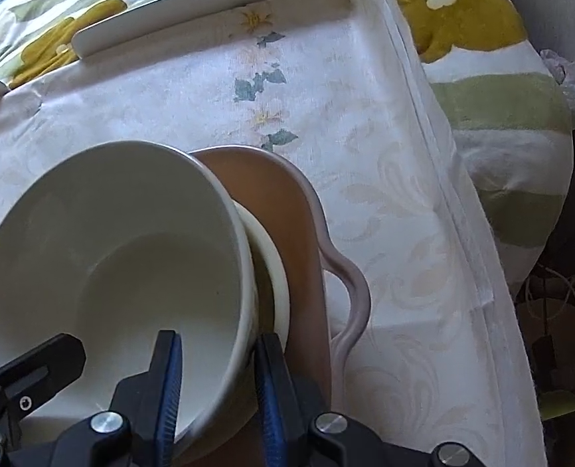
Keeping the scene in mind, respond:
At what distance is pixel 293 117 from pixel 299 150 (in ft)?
0.082

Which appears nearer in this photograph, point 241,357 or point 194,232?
point 241,357

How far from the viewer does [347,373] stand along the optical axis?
0.175 meters

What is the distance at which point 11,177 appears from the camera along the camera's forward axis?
11.25 inches

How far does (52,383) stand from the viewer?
10.8 cm

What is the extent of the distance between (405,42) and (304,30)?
11.3cm

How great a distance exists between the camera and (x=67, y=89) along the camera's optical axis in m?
0.308

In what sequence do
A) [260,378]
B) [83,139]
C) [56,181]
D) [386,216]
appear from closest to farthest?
[260,378] < [56,181] < [386,216] < [83,139]

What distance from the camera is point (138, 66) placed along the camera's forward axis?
29.6 cm

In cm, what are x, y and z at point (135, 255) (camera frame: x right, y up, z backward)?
(-6.1, -0.9, -15.5)

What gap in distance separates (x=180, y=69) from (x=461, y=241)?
0.758 feet

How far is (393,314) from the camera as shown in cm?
18.2

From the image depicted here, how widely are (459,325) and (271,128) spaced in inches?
6.03

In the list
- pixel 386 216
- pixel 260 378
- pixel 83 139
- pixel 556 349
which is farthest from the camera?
pixel 556 349

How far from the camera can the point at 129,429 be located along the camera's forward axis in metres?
0.070

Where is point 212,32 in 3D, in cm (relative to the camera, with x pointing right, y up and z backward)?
(-5.3, 15.7, -28.7)

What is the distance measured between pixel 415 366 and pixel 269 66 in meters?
0.208

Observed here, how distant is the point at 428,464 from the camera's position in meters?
0.069

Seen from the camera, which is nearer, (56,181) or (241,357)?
(241,357)

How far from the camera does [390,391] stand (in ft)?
0.550

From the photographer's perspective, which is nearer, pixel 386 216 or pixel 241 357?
pixel 241 357

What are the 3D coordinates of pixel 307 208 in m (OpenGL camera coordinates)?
(0.007, 0.009, -0.143)

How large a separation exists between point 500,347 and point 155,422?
0.131m
